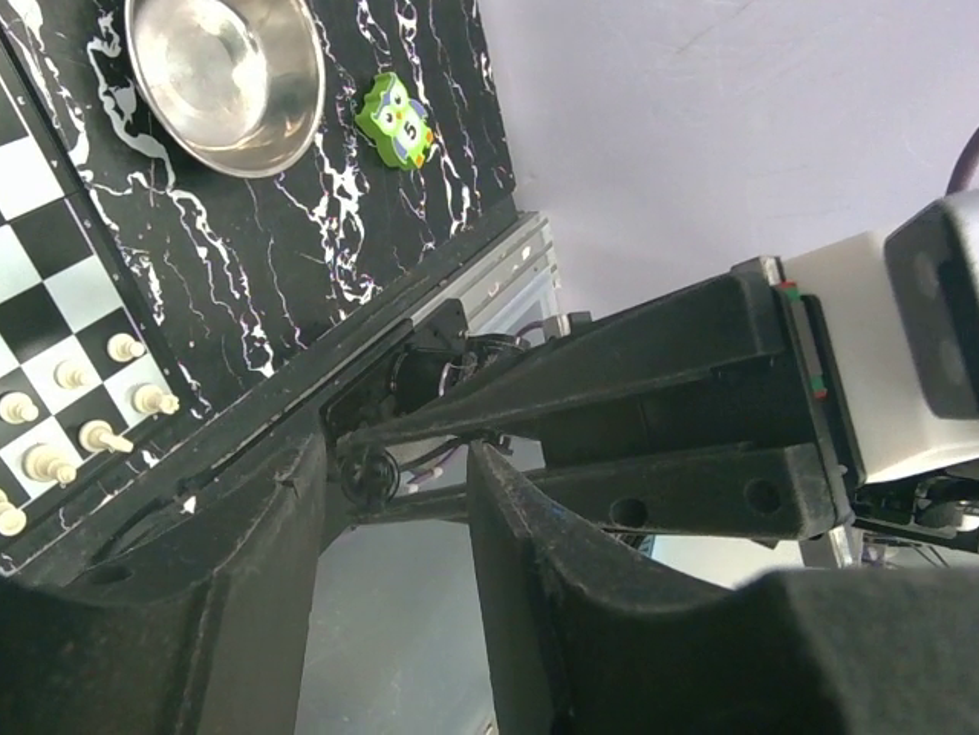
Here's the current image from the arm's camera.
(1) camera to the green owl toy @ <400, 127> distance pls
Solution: 536 mm
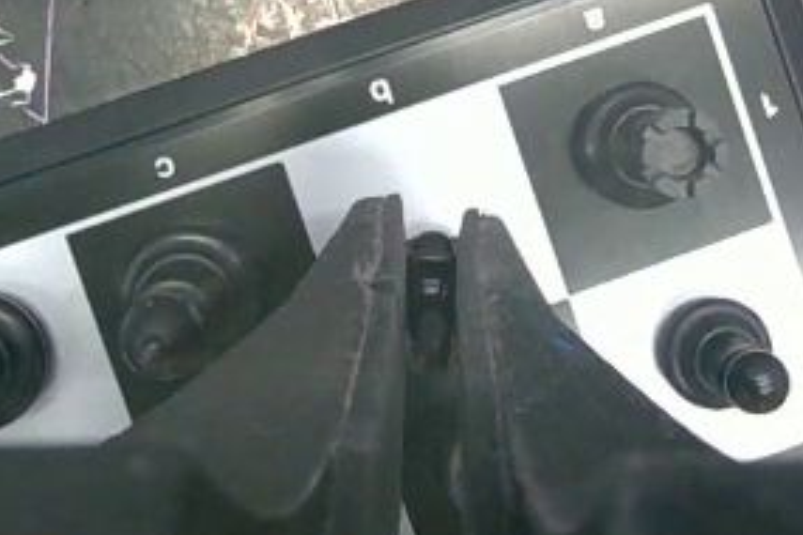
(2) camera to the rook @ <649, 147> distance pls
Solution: 170 mm
